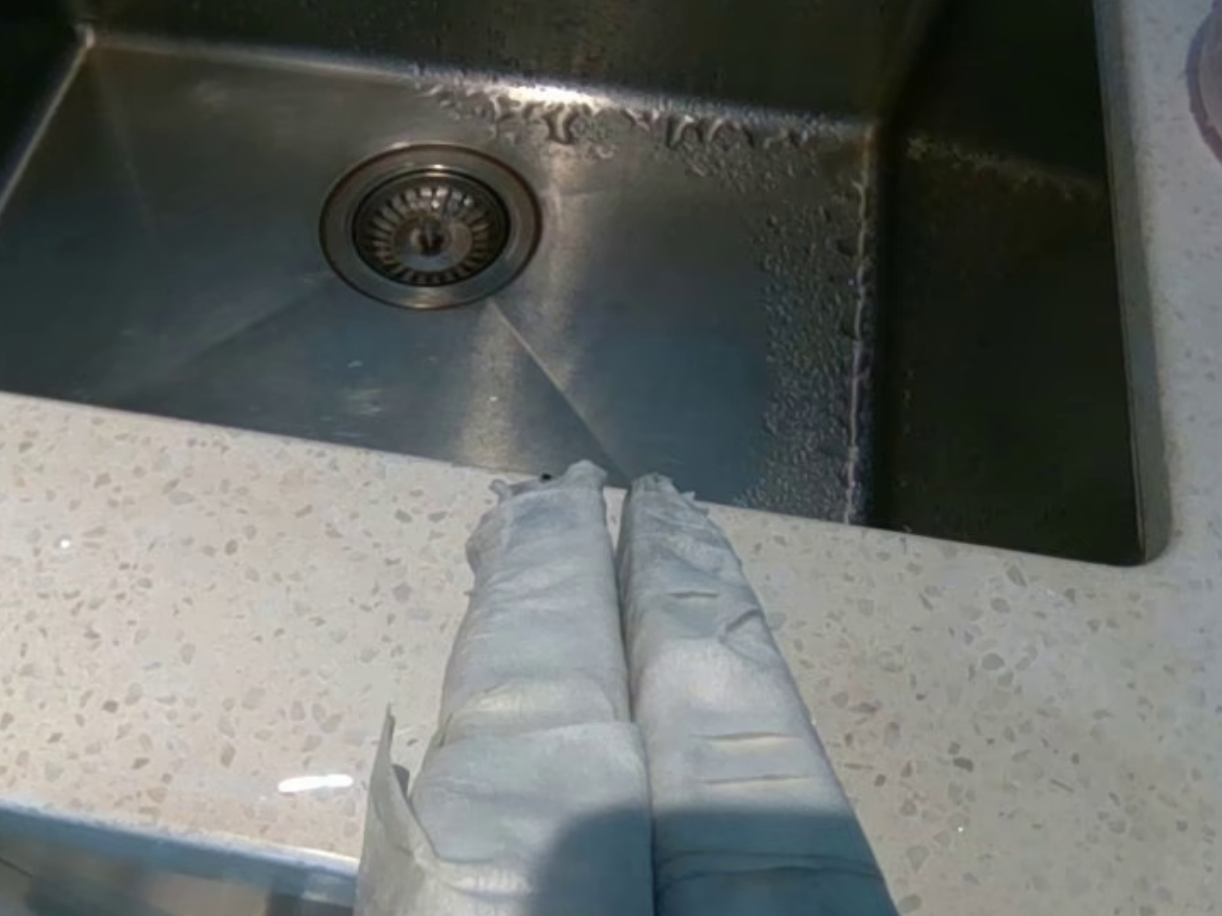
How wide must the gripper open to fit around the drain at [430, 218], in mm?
109 mm

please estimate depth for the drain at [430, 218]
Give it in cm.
55.6 cm

